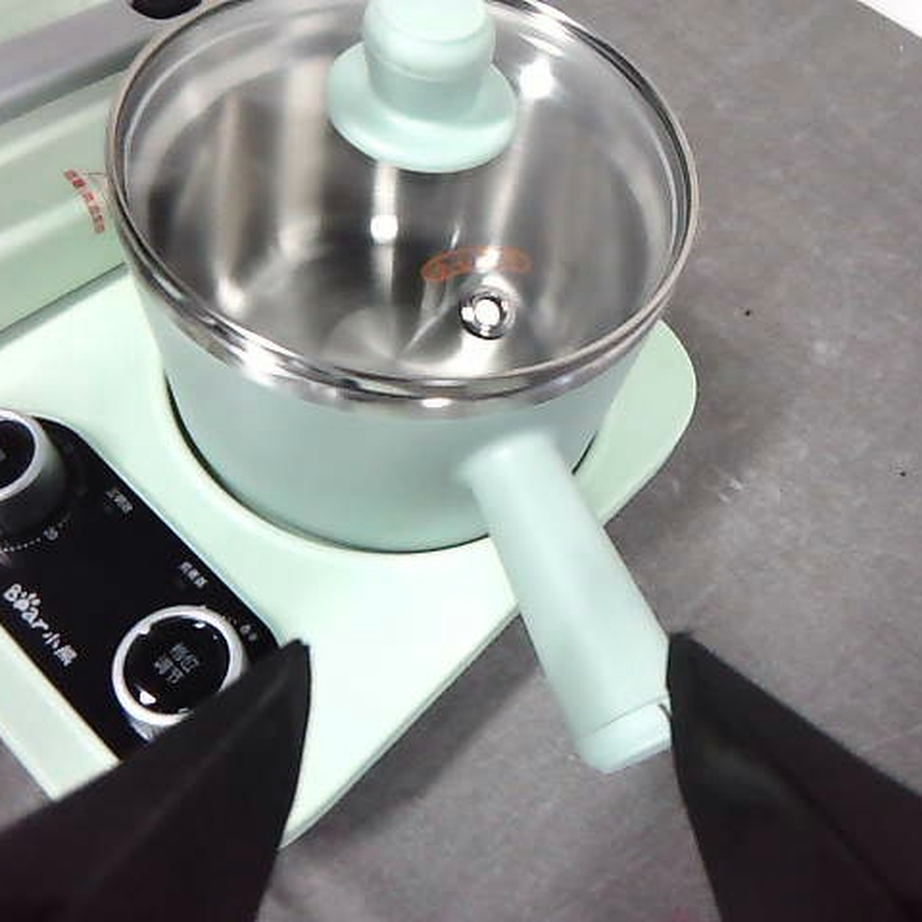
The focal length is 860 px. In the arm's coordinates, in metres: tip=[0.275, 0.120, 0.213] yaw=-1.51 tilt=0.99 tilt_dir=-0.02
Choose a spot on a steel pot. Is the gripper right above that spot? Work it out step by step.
Steel pot: pixel (339, 375)
Going straight down, the gripper lands at: (415, 894)
Offset right in the picture ≈ -0.031 m
Offset up in the picture ≈ 0.083 m
Picture right, in the arm's axes = (cos(yaw), sin(yaw)) = (cos(-1.51), sin(-1.51)) = (0.061, -0.998)
Picture up, in the arm's axes = (-sin(yaw), cos(yaw)) = (0.998, 0.061)
Move = offset right × picture right + offset up × picture up = -0.031 × (0.061, -0.998) + 0.083 × (0.998, 0.061) = (0.081, 0.036) m
Target = tip + move = (0.275, 0.120) + (0.081, 0.036) = (0.356, 0.156) m
Length of the move = √(0.081² + 0.036²) = 0.089 m
Lined up (within 0.02 m)? 0.089 ≥ 0.02, so no
